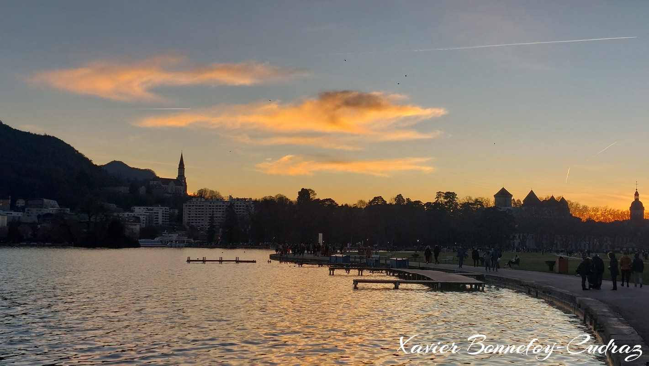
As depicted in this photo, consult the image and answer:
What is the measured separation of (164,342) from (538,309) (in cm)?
1679

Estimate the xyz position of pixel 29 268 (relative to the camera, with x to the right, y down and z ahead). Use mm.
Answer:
(-32775, 9462, 69750)

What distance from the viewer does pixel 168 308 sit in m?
29.5

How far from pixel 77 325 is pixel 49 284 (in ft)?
78.7

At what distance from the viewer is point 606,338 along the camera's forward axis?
1764 centimetres

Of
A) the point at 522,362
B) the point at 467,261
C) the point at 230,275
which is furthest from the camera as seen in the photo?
the point at 467,261

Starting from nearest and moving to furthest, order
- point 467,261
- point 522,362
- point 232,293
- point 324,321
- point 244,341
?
point 522,362 < point 244,341 < point 324,321 < point 232,293 < point 467,261

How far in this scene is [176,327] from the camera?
2327 centimetres

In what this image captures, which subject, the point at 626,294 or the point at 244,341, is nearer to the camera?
the point at 244,341

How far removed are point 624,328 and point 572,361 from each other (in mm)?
1901

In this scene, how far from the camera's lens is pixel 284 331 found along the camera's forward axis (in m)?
22.5

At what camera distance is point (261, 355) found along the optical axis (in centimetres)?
1822

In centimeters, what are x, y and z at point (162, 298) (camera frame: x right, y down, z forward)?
(-891, 633, 3459)

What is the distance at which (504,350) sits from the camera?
18.8 m

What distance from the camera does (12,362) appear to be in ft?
56.6

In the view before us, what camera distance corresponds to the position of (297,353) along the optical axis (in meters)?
18.5

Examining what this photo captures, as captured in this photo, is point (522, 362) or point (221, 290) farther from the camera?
point (221, 290)

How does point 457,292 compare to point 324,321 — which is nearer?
point 324,321

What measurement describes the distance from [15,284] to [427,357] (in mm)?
38174

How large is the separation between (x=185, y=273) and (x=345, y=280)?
18.1 m

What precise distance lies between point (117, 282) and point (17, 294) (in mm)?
10572

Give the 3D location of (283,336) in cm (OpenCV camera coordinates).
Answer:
(-139, 522, 2141)

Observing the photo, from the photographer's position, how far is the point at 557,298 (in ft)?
97.5
